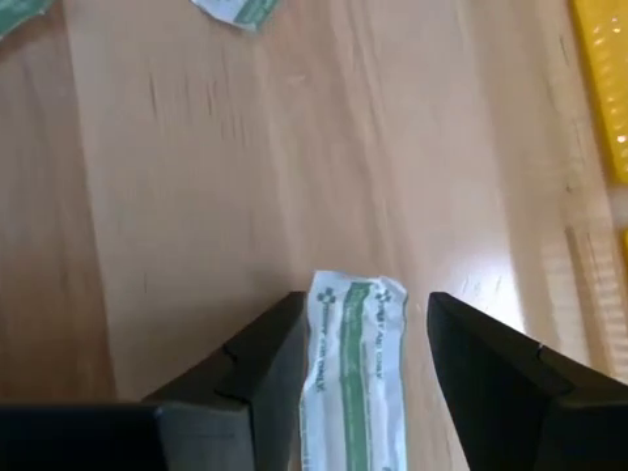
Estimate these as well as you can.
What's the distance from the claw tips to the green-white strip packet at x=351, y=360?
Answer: 0.6 inches
